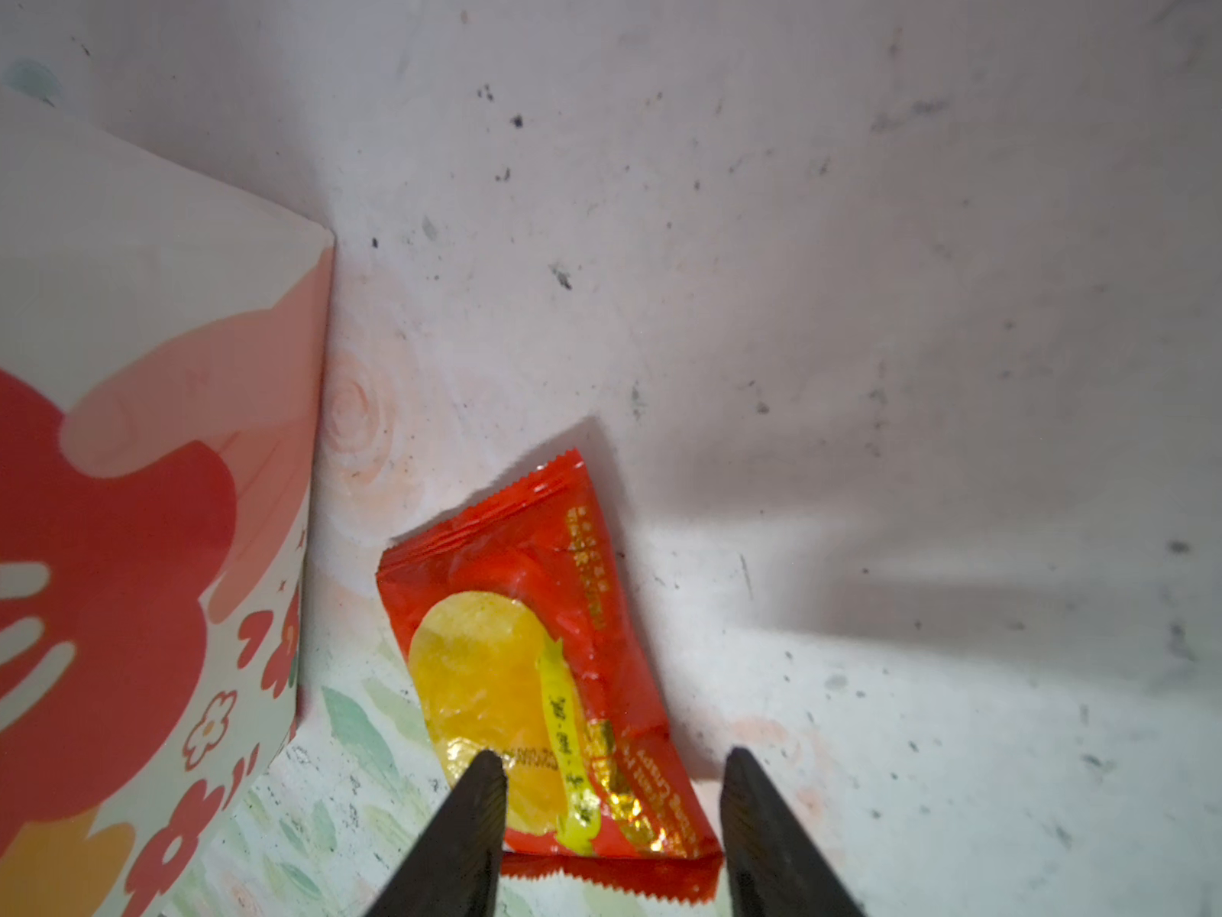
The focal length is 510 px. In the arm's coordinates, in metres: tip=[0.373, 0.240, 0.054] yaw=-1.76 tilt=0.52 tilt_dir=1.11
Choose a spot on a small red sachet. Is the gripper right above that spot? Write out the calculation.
Small red sachet: pixel (542, 659)
Spot straight below the gripper: (683, 654)
Offset right in the picture ≈ -0.029 m
Offset up in the picture ≈ -0.001 m
Picture right, in the arm's axes = (cos(yaw), sin(yaw)) = (cos(-1.76), sin(-1.76)) = (-0.188, -0.982)
Picture up, in the arm's axes = (-sin(yaw), cos(yaw)) = (0.982, -0.188)
Move = offset right × picture right + offset up × picture up = -0.029 × (-0.188, -0.982) + (-0.001) × (0.982, -0.188) = (0.004, 0.029) m
Goal = tip + move = (0.373, 0.240) + (0.004, 0.029) = (0.377, 0.269) m
Distance to move = √(0.004² + 0.029²) = 0.029 m
Lined up (within 0.02 m)? 0.029 ≥ 0.02, so no
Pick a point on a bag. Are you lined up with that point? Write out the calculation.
Bag: pixel (92, 476)
Spot straight below the gripper: (683, 654)
Offset right in the picture ≈ -0.089 m
Offset up in the picture ≈ 0.050 m
Picture right, in the arm's axes = (cos(yaw), sin(yaw)) = (cos(-1.76), sin(-1.76)) = (-0.188, -0.982)
Picture up, in the arm's axes = (-sin(yaw), cos(yaw)) = (0.982, -0.188)
Move = offset right × picture right + offset up × picture up = -0.089 × (-0.188, -0.982) + 0.050 × (0.982, -0.188) = (0.066, 0.078) m
Goal = tip + move = (0.373, 0.240) + (0.066, 0.078) = (0.439, 0.318) m
Distance to move = √(0.066² + 0.078²) = 0.102 m
Lined up (within 0.02 m)? 0.102 ≥ 0.02, so no
